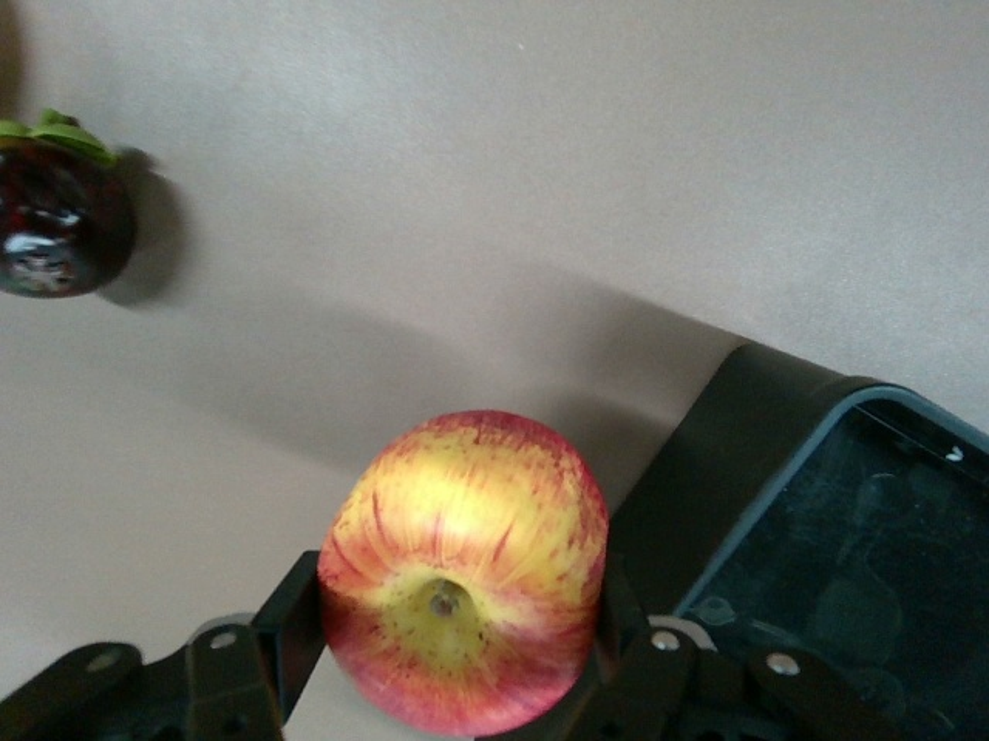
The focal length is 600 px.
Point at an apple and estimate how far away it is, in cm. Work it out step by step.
Location: (464, 568)
Endpoints: (321, 550), (598, 592)
Span in the image = sqrt((598 - 321)^2 + (592 - 550)^2) = 280 px
Actual span ≈ 6.3 cm
Distance from the camera = focal length * actual span / span in the image = 600 * 6.3 / 280 = 13.5 cm
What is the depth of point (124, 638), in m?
0.311
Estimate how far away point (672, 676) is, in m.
0.102
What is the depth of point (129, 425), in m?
0.278
